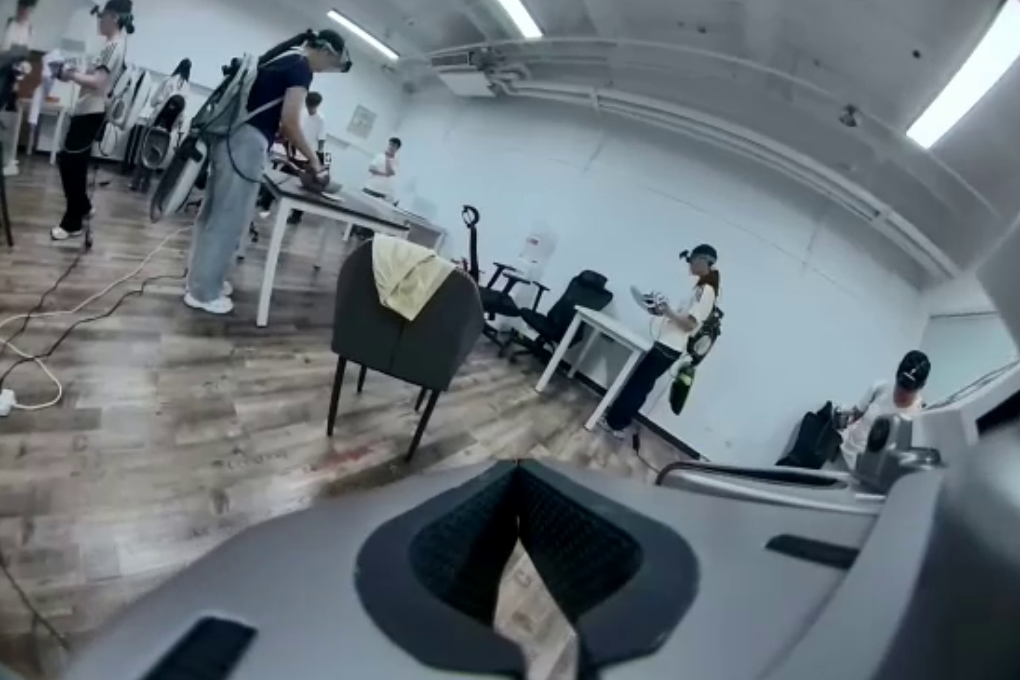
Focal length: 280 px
Q: Across, is the garment near <412, 276> bigger than 86 mm?
A: Yep
